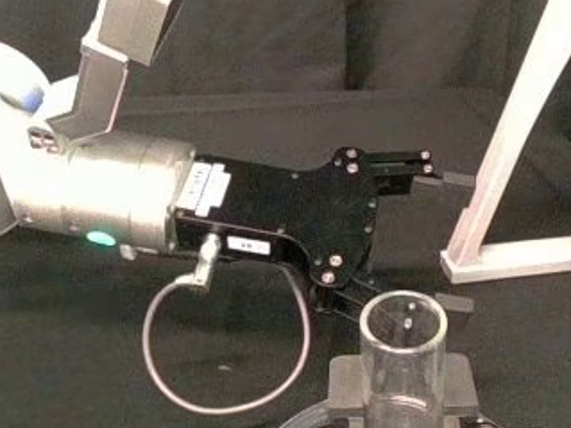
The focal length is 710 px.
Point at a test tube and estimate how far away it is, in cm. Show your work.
Location: (401, 321)
Endpoints: (364, 405), (443, 405)
Apparent size = 443 - 364 = 79 px
Physical size: about 1.5 cm
Distance from the camera = focal length * physical size / apparent size = 710 * 1.5 / 79 = 13.5 cm
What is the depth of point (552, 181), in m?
0.639
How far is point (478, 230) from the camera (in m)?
0.486
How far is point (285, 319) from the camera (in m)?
0.450
